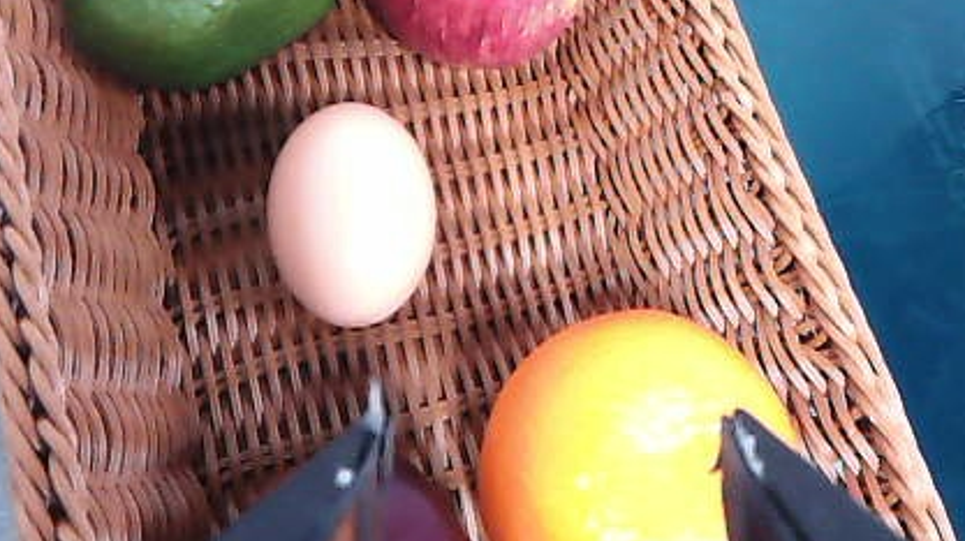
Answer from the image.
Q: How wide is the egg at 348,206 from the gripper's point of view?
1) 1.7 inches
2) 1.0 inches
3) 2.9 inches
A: 1) 1.7 inches
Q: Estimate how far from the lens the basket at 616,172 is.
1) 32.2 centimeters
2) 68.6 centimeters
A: 1) 32.2 centimeters
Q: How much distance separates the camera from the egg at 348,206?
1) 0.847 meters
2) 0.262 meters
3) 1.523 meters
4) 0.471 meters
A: 2) 0.262 meters
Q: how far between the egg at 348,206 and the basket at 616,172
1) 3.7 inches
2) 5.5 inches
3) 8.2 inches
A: 1) 3.7 inches
